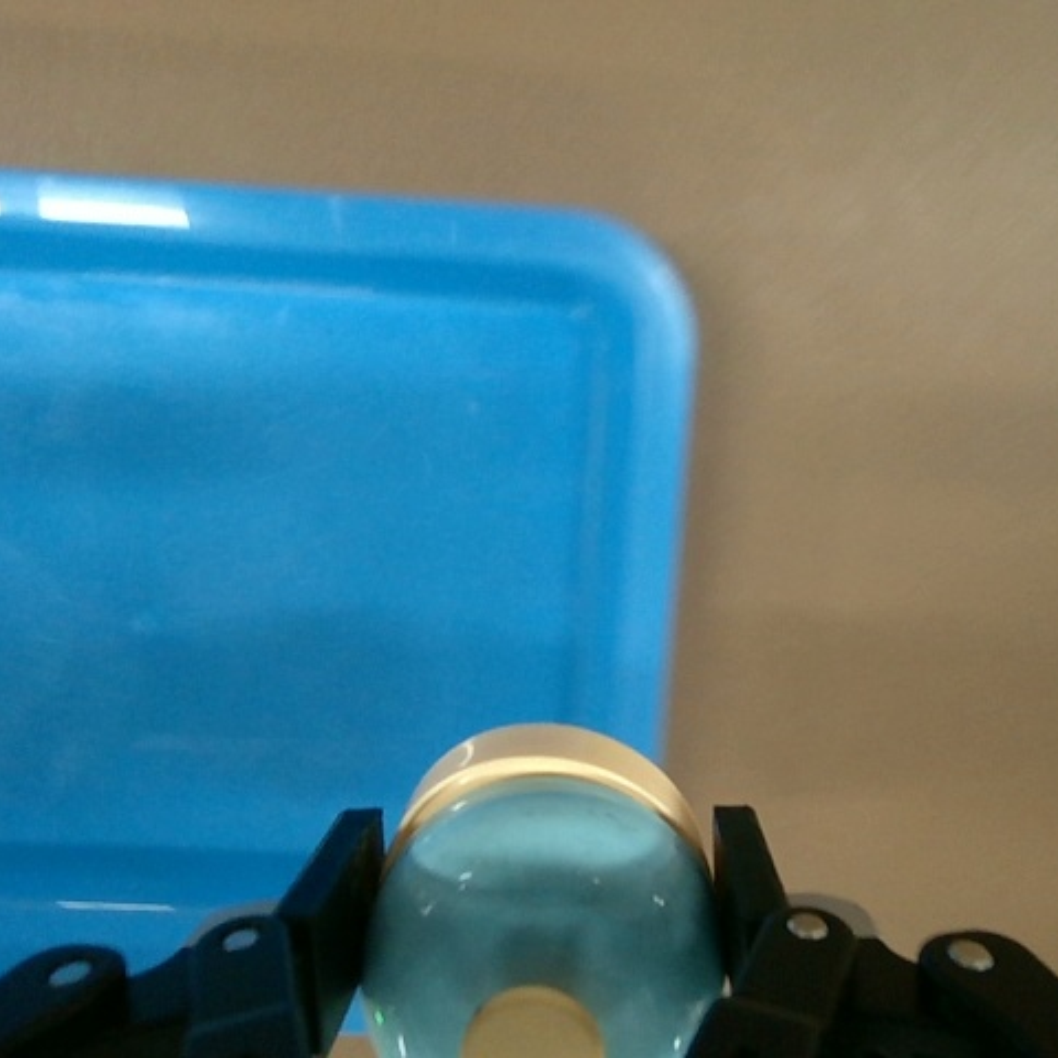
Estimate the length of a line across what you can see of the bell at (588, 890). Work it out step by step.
Physical size ≈ 5.3 cm
Opposite edges: (380, 890), (710, 890)
Apparent size = 710 - 380 = 330 px
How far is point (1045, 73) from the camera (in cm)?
24.8
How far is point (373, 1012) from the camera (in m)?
0.131
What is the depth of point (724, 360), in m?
0.264
